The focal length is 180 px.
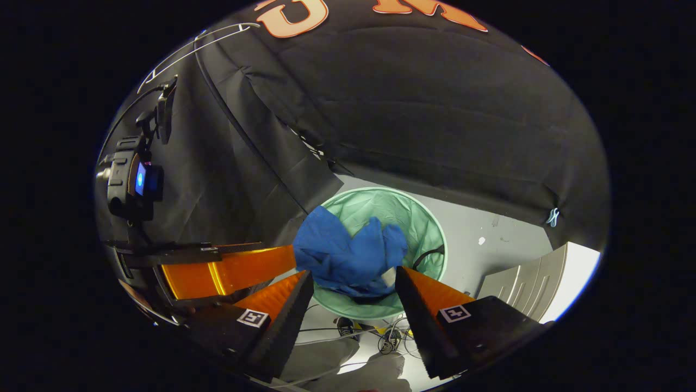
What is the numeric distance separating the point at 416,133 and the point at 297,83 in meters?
0.55

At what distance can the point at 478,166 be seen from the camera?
0.59 m

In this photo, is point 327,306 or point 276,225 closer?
point 327,306

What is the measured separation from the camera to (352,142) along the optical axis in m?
0.78

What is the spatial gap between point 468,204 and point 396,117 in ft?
2.11

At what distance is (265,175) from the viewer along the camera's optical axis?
0.80m

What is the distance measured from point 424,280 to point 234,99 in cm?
88.5

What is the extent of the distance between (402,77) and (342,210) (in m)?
0.52

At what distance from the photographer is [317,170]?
883 mm

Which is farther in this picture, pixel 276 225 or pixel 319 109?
pixel 276 225

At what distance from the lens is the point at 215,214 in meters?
0.66

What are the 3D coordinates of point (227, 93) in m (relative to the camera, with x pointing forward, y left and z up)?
(0.468, 0.527, 0.516)

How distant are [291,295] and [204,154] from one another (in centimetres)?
78.0

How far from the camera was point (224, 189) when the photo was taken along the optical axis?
0.67 m

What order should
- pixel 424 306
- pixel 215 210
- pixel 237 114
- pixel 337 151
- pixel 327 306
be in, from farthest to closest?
pixel 337 151 → pixel 215 210 → pixel 237 114 → pixel 327 306 → pixel 424 306

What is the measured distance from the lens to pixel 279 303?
0.09 meters

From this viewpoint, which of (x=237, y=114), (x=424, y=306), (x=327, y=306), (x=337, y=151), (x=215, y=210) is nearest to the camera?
(x=424, y=306)

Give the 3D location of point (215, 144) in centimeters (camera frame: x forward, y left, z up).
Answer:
(55.8, 59.0, 27.8)

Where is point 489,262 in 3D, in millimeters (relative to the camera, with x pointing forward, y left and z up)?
(602, -685, -349)

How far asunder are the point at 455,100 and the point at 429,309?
2.042ft

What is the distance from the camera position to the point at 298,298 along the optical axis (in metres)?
0.11

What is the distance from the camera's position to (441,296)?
0.09 meters

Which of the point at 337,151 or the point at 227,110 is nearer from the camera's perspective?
the point at 227,110
